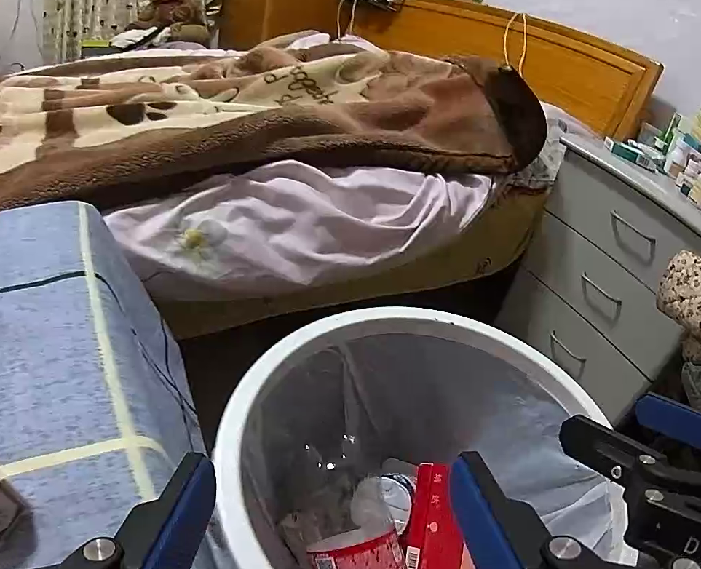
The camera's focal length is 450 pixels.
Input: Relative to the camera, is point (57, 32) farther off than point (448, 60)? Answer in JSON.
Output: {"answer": true}
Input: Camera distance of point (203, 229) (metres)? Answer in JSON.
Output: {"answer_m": 0.514}
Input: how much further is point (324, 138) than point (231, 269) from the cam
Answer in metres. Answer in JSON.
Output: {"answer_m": 0.111}
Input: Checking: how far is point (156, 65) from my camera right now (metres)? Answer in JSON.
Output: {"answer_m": 1.238}
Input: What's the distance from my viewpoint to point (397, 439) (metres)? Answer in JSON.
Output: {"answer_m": 0.332}
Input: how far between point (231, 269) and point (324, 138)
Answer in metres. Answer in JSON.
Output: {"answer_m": 0.250}
